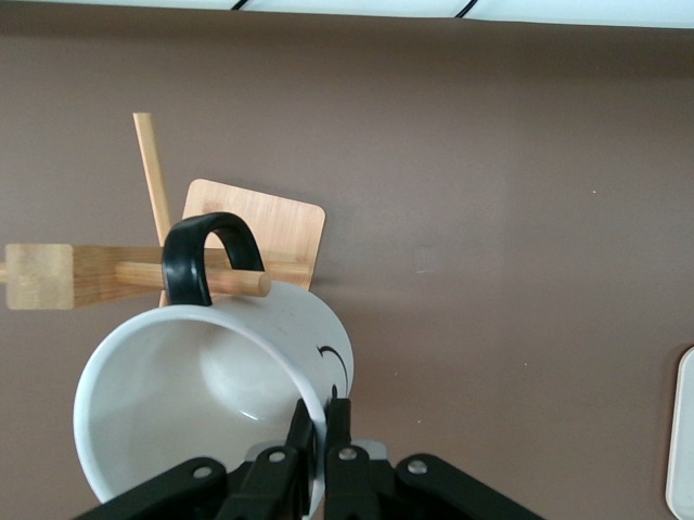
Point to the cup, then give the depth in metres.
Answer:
(207, 401), 0.206 metres

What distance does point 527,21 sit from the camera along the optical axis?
0.495 meters

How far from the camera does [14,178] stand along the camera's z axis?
49.3 centimetres

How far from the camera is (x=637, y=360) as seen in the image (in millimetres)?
502

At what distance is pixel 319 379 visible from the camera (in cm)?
15.0

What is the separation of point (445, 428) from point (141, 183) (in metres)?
0.465

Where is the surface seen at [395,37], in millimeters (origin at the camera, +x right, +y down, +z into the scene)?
(53, -268, 491)

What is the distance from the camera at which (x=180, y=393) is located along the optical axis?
191mm

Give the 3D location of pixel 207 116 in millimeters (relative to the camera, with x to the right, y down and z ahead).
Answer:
(-168, -175, 493)

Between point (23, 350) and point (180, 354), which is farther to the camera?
point (23, 350)

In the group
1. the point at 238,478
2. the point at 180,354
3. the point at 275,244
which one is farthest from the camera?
the point at 275,244

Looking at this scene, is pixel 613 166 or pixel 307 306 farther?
pixel 613 166

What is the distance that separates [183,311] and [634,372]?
551 mm

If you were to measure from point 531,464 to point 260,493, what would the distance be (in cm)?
51.0

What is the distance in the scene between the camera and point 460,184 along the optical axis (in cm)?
49.6

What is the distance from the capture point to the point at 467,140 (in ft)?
1.623

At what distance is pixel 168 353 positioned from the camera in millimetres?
182

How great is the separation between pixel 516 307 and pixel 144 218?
17.89 inches
